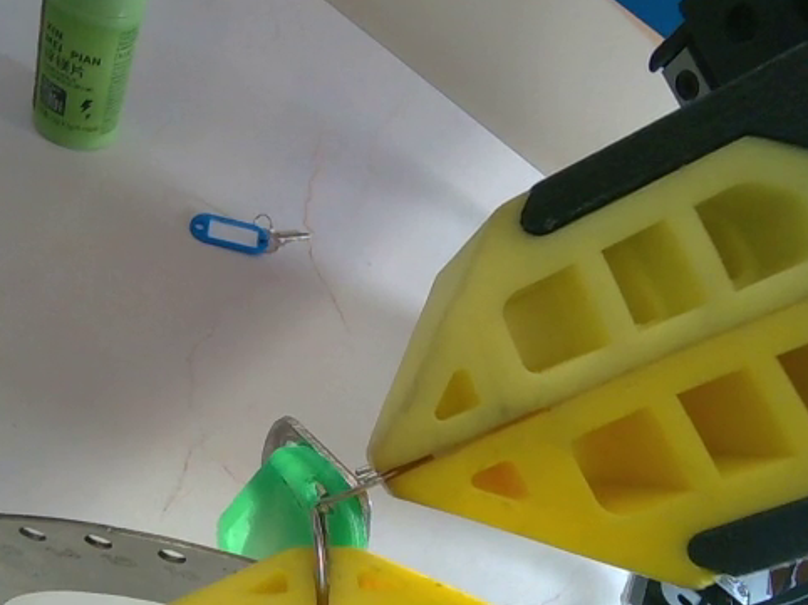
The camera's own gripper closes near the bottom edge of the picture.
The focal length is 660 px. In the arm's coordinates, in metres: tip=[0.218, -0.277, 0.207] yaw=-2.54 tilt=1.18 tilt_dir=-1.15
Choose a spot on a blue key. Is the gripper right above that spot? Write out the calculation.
Blue key: at (230, 232)
Going straight down, the gripper lands: below the picture
Gap right in the picture ≈ 0.017 m
Gap up in the picture ≈ 0.271 m
Picture right, in the arm's axes = (cos(yaw), sin(yaw)) = (cos(-2.54), sin(-2.54)) = (-0.824, -0.566)
Picture up, in the arm's axes = (-sin(yaw), cos(yaw)) = (0.566, -0.824)
Move = gap right * picture right + gap up * picture up = 0.017 * (-0.824, -0.566) + 0.271 * (0.566, -0.824) = (0.139, -0.233) m
New position = tip + move = (0.218, -0.277) + (0.139, -0.233) = (0.357, -0.510) m
Length of the move = sqrt(0.139^2 + (-0.233)^2) = 0.271 m
Lined up (within 0.02 m)? 0.271 >= 0.02, so no
